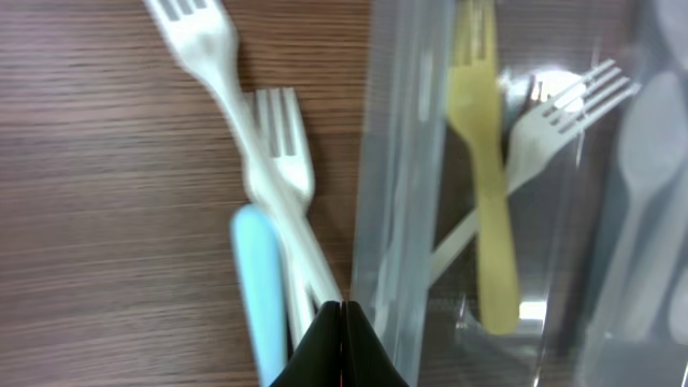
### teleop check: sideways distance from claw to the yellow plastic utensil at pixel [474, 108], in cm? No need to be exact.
6 cm to the right

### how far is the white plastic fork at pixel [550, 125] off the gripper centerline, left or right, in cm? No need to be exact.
11 cm to the right

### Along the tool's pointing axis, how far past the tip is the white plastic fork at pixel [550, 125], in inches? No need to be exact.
~4 in

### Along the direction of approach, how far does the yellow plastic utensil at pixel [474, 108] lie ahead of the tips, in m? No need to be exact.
~0.10 m

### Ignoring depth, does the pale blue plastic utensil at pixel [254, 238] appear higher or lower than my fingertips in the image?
higher

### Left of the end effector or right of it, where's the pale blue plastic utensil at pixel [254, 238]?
left

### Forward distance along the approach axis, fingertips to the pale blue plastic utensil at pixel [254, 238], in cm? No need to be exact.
~6 cm

